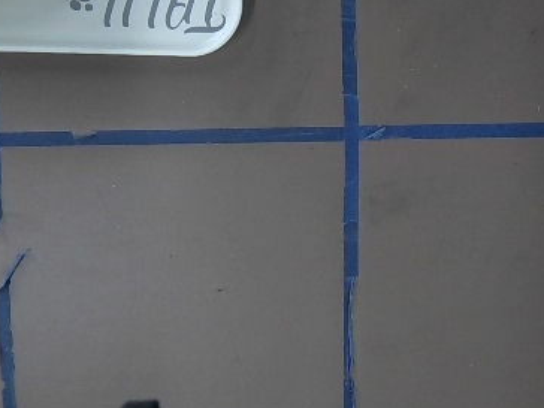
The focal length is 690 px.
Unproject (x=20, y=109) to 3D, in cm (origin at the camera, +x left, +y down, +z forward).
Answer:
(16.9, -6.4, 47.7)

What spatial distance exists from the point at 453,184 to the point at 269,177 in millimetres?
128

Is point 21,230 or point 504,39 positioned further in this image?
point 21,230

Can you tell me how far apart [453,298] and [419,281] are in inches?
1.08

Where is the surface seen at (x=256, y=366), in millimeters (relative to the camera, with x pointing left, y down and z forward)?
(11, 116, 505)

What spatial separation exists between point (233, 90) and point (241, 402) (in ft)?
0.73

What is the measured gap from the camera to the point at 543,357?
492mm

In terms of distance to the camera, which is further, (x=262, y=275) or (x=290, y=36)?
(x=262, y=275)

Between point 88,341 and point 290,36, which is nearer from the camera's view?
point 290,36

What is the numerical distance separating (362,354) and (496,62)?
0.23m

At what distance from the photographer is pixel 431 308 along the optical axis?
490mm

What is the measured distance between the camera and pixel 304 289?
1.615 feet

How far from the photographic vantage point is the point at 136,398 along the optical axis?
51.2 cm

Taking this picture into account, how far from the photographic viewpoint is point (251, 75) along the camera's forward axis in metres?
0.47

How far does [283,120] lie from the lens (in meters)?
0.47

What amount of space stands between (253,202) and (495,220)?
170 millimetres

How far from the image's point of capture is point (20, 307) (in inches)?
19.67

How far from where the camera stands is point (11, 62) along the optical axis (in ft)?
1.55

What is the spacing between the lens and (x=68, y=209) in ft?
1.59

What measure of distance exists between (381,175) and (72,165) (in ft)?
0.69

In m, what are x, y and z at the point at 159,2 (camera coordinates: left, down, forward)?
(0.075, -0.135, 0.460)
